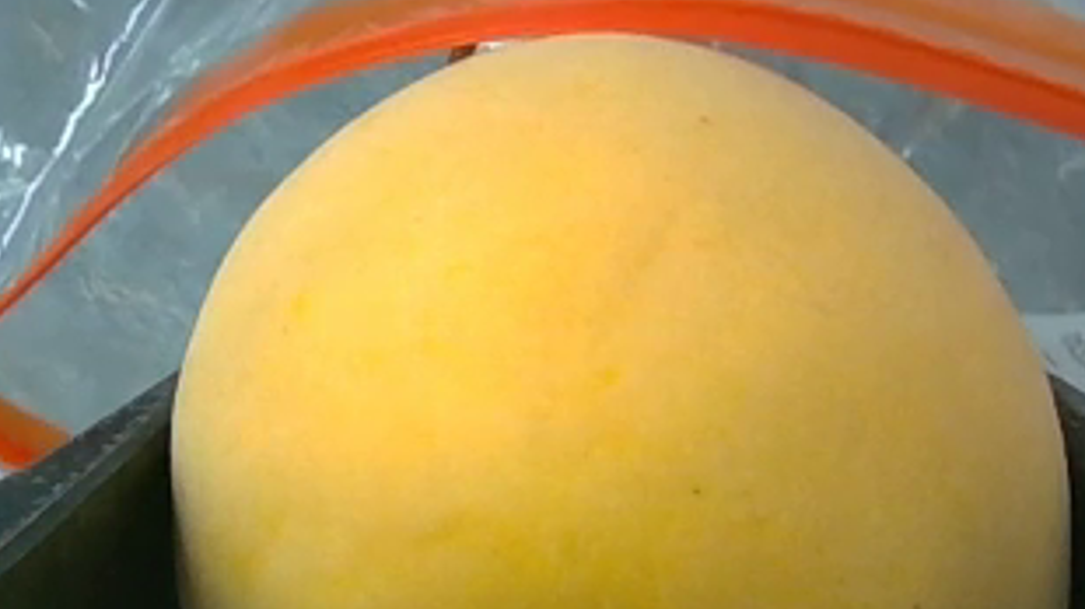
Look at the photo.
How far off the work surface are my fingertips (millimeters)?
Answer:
Approx. 135 mm.
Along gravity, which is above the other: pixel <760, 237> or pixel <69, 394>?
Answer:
Pixel <760, 237>.
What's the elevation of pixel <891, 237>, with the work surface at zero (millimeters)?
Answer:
Approx. 174 mm.
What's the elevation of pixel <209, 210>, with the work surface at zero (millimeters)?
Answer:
Approx. 0 mm.
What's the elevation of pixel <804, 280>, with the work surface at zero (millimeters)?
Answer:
Approx. 180 mm.
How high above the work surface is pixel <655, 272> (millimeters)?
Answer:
Approx. 185 mm.
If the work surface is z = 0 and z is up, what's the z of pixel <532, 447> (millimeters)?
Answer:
Approx. 188 mm.
